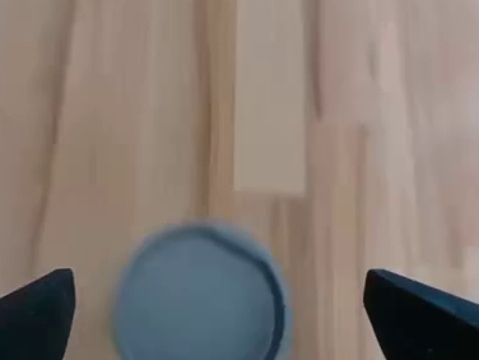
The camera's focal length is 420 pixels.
* **tool tip to the round lid at pixel 201,314:** 45 millimeters
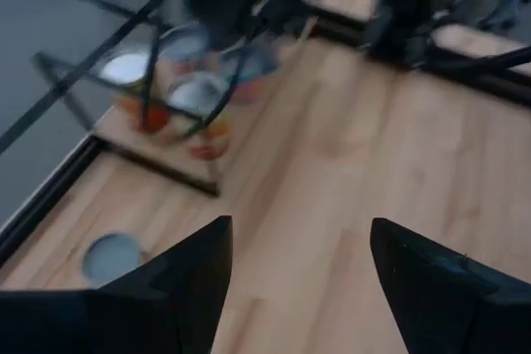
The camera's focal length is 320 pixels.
* **tool tip to the lone can at pixel 110,258:** 334 millimeters
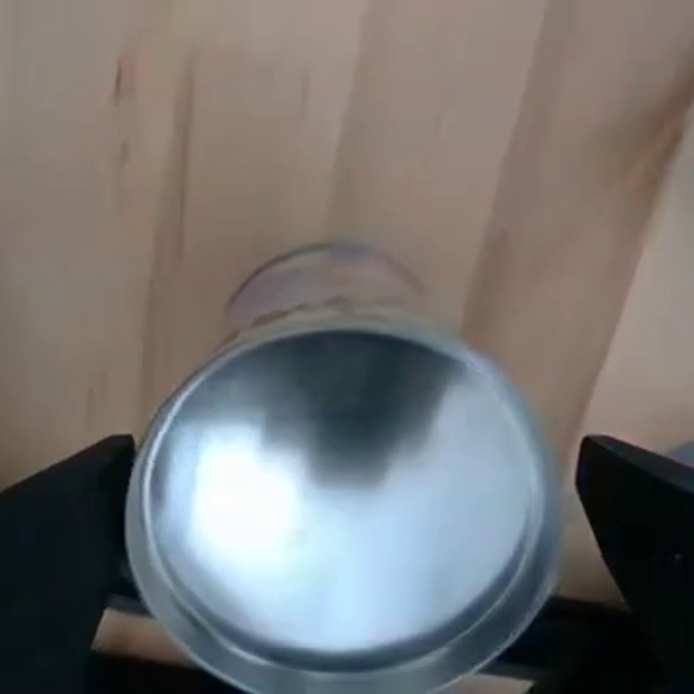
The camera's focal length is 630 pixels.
* **tool tip to the smooth silver-topped can at pixel 340,506:** 11 millimeters
